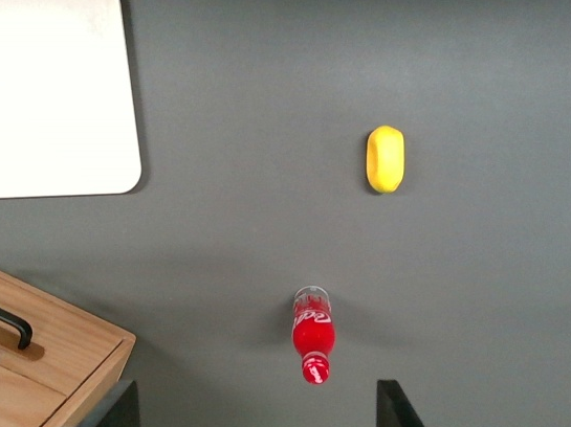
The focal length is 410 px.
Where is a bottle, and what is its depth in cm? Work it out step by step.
Location: (313, 335)
Edges: (292, 334), (334, 334)
Size in pixels = 334 - 292 = 42 px
Actual size ≈ 4.9 cm
Depth = focal length × actual size / size in pixels = 410 × 4.9 / 42 = 47.8 cm
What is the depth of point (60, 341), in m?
0.522
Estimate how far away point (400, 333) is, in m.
0.599
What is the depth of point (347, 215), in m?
0.556
